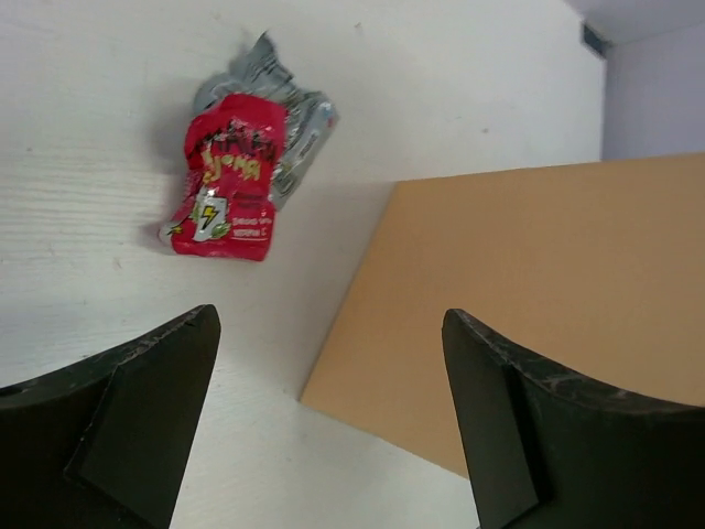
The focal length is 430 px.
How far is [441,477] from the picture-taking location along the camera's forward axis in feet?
1.545

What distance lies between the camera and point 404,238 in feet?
1.130

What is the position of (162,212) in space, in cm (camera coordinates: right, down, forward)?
(-10.7, -3.3, 25.3)

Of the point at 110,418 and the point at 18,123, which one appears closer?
the point at 110,418

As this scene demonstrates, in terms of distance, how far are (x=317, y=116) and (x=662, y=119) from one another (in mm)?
710

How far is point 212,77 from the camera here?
0.872 feet

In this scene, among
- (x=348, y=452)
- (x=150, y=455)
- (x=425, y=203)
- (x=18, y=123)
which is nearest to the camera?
(x=150, y=455)

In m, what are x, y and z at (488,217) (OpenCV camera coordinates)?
(0.098, -0.035, 0.294)

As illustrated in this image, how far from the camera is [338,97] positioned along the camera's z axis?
337 mm

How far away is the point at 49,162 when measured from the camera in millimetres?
214

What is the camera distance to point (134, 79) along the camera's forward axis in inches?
9.37

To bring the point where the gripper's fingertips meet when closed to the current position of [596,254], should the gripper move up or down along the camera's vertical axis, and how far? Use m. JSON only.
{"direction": "up", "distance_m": 0.025}

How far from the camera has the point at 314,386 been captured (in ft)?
1.074

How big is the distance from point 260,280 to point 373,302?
8.9 centimetres

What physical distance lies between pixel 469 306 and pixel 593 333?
0.075m

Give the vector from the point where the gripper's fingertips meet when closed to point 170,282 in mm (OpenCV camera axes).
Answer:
(-99, -8, 110)

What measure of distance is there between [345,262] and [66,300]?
19.7 centimetres

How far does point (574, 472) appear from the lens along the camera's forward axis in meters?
0.063

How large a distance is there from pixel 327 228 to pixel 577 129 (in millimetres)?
530

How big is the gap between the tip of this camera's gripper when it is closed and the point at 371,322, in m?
0.176

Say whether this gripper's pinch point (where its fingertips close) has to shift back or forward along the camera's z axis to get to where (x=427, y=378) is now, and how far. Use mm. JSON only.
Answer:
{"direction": "forward", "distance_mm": 119}

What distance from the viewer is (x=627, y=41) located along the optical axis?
2.450 feet

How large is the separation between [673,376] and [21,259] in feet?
0.989

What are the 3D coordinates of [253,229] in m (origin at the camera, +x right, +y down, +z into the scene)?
(-0.058, -0.025, 0.279)

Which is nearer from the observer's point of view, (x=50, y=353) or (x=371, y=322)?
(x=50, y=353)

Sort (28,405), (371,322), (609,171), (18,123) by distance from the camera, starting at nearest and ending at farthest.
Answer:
(28,405) → (18,123) → (609,171) → (371,322)

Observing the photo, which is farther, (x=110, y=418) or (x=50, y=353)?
(x=50, y=353)
